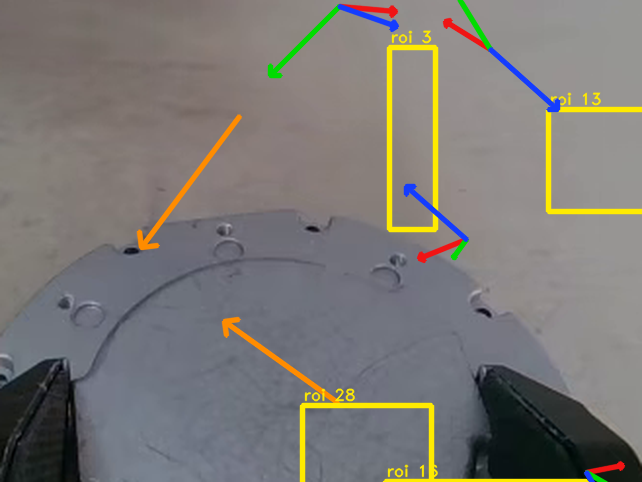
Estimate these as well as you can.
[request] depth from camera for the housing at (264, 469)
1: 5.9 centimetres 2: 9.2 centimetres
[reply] 2
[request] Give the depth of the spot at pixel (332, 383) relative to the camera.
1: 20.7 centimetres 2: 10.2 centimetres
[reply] 2
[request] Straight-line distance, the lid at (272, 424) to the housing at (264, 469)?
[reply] 0.6 centimetres
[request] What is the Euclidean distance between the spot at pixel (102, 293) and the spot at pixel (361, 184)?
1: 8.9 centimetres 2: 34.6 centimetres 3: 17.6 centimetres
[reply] 1
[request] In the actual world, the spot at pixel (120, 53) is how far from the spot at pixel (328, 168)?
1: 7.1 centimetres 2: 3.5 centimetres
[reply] 1
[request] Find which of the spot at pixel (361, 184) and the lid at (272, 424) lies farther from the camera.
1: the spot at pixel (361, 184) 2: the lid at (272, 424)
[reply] 1
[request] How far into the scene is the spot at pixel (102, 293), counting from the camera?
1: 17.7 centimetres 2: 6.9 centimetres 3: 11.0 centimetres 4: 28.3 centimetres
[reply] 3
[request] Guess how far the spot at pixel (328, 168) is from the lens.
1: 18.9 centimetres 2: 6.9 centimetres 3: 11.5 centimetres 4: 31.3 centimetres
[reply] 1
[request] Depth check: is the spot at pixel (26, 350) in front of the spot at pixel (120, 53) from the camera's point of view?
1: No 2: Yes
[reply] 2
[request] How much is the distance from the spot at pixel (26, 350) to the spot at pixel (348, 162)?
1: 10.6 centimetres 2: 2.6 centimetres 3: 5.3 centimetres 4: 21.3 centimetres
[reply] 1
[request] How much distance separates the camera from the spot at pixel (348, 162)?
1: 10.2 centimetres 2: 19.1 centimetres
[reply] 2
